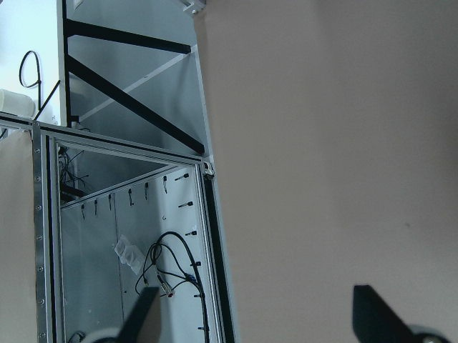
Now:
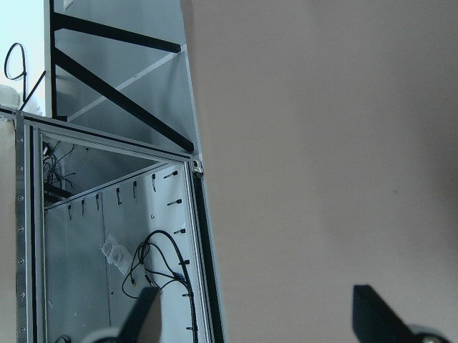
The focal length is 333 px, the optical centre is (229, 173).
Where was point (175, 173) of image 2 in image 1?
[186, 175]
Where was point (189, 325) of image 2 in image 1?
[201, 325]
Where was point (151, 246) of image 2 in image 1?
[163, 247]
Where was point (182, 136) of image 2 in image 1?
[192, 138]
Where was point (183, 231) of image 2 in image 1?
[194, 233]
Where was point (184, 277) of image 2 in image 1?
[195, 278]
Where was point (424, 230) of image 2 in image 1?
[437, 262]
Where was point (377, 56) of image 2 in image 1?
[392, 85]
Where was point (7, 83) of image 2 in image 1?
[22, 91]
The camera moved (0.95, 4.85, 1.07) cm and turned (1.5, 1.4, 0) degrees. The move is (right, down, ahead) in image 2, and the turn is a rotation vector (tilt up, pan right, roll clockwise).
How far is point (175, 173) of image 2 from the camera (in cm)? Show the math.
Match in image 1: (186, 175)
Lens distortion: small
Corrected for the turn = (186, 175) rotated by (-1.5, -1.4, 0) degrees = (178, 184)
Shift in y = 184 - 173 = 11 px
Pixels from centre = 184 - 173 = 11 px
Depth = (focal length * move down - pixels from centre * move ahead) / shift = (333 * 4.85 - 11 * 1.07) / 11 = (1615.05 - 11.77) / 11 = 1603.28 / 11 = 145.8 cm
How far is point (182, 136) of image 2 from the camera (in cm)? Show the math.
Match in image 1: (192, 138)
Lens distortion: small
Corrected for the turn = (192, 138) rotated by (-1.5, -1.4, 0) degrees = (184, 147)
Shift in y = 147 - 136 = 11 px
Pixels from centre = 147 - 173 = -26 px
Depth = (focal length * move down - pixels from centre * move ahead) / shift = (333 * 4.85 - (-26) * 1.07) / 11 = (1615.05 - (-27.82)) / 11 = 1642.87 / 11 = 149.4 cm
